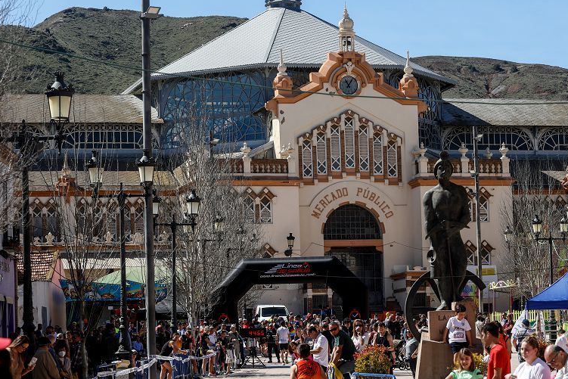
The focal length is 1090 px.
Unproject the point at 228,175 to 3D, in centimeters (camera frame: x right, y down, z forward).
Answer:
(-291, -71, 5656)

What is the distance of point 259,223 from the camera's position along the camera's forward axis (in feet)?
227

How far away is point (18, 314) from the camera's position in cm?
4630

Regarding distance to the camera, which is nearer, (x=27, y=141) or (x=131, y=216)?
(x=27, y=141)

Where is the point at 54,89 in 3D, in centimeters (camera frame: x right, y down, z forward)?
(-387, -169, 1841)

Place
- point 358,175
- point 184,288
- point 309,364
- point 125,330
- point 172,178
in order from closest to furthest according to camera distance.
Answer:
1. point 309,364
2. point 125,330
3. point 184,288
4. point 172,178
5. point 358,175

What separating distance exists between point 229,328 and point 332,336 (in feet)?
61.1

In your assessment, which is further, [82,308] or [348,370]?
[82,308]

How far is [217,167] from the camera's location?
5288 cm

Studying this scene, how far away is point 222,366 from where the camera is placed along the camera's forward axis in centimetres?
3837

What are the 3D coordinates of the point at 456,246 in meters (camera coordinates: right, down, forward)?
(3.07, 1.02, 19.26)

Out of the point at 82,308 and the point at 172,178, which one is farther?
the point at 172,178

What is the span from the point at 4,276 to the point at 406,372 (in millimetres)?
16544

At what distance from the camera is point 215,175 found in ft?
170

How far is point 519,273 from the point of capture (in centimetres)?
6499

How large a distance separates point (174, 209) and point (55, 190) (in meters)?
11.0

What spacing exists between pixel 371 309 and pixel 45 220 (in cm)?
2243

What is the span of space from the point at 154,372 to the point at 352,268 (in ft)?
161

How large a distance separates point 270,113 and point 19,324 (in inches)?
1424

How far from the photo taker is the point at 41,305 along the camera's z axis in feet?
159

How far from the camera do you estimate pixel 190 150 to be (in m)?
51.5

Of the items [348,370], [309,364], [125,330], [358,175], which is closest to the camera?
[309,364]

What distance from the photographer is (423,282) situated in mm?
20194
